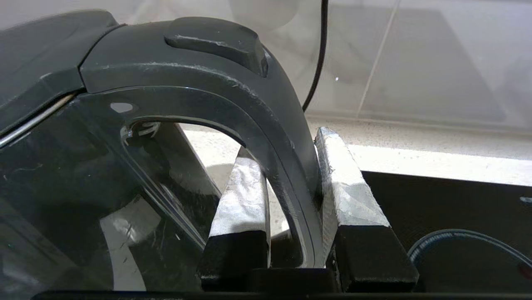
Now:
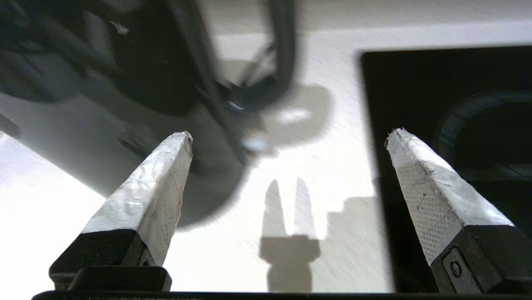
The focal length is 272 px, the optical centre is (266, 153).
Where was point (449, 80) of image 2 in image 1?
[418, 218]
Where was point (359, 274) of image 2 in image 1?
out of view
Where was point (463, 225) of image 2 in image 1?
on the gripper
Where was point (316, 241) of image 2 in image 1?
out of view
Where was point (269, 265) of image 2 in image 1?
out of view
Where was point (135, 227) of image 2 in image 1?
on the gripper
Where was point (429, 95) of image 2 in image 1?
[401, 232]
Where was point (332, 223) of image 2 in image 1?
out of view
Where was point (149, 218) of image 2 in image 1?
on the gripper
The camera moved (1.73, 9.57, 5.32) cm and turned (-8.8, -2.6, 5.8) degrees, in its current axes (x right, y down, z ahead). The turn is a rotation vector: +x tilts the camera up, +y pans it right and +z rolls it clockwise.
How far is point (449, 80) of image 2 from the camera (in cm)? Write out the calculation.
Same point in image 1: (418, 218)
Lens distortion: small
With the camera's turn undone = (418, 218) rotated by (8.8, 2.6, -5.8) degrees = (435, 160)
Disparity in y = 160 - 80 = 80 px
Pixels from centre = 160 - 153 = 7 px
Depth = (focal length × move down - pixels from centre × move ahead) / disparity = (272 × 9.57 - 7 × 5.32) / 80 = (2603.04 - 37.24) / 80 = 2565.8 / 80 = 32.1 cm
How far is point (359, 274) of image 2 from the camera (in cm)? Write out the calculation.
Same point in image 1: out of view, so can't triangulate
Depth ≈ 21.7 cm
